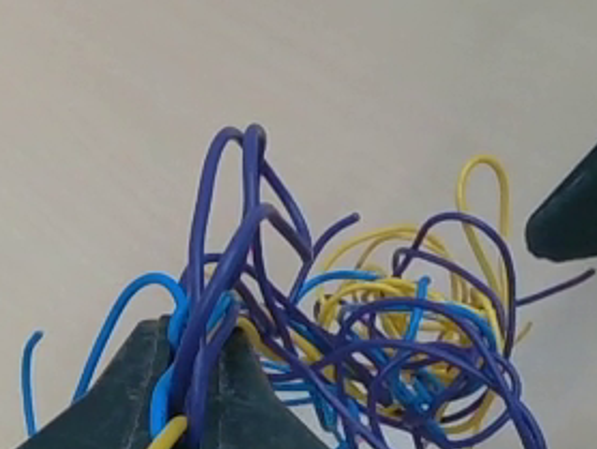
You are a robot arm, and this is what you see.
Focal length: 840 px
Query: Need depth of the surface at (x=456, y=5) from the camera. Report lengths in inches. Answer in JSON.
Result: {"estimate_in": 19.9}
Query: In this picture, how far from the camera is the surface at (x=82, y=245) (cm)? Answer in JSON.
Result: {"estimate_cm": 38.4}
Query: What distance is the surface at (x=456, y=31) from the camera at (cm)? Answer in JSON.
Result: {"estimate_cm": 49.2}
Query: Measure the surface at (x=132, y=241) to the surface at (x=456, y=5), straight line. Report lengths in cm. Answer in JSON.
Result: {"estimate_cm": 24.7}
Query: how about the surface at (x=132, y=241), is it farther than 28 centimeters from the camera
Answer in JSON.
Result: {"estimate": true}
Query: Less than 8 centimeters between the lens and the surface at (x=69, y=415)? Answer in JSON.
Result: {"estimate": false}
